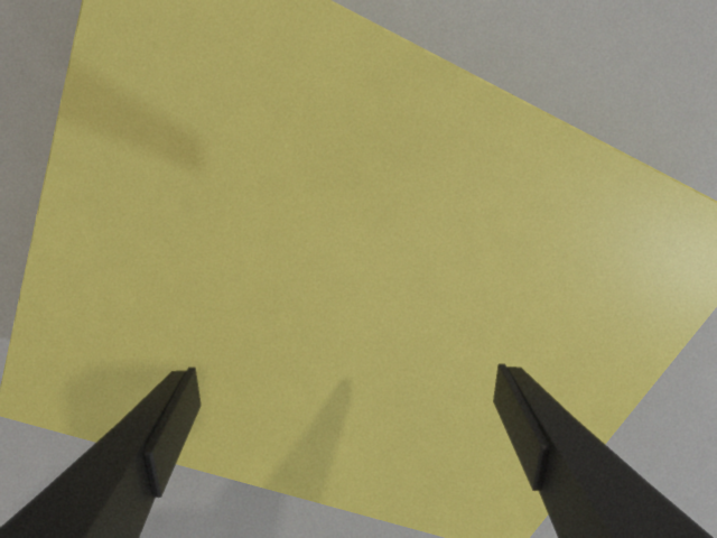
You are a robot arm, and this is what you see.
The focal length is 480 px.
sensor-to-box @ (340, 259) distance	17.5 centimetres
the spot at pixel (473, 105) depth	15.6 centimetres
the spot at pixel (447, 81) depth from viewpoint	15.3 centimetres
